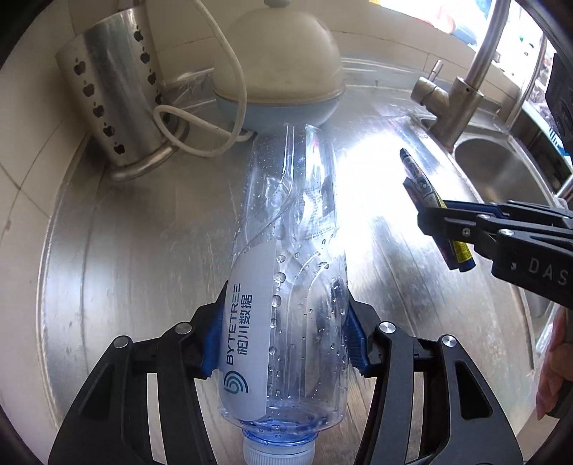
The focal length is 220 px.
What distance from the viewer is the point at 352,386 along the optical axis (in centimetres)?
10.9

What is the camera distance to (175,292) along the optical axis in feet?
0.45

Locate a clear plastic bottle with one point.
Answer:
[290, 272]

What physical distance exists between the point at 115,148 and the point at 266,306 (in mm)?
217

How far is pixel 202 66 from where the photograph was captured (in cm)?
21.1

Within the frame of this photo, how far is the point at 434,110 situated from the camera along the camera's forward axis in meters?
0.21

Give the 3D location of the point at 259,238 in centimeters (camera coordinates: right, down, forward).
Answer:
(-1.0, 0.2, 8.7)

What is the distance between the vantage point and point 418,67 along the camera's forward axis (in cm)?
26.8

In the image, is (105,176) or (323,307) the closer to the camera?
(323,307)

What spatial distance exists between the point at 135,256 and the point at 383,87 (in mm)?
436

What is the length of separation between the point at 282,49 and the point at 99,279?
24.6cm

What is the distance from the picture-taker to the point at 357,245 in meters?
0.16

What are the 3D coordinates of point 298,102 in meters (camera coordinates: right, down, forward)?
(0.012, -0.111, 0.162)

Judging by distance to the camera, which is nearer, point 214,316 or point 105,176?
point 214,316

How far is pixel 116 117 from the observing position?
5.31 inches

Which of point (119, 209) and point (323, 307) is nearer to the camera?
point (323, 307)

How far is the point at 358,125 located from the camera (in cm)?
23.1

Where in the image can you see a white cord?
(241,91)
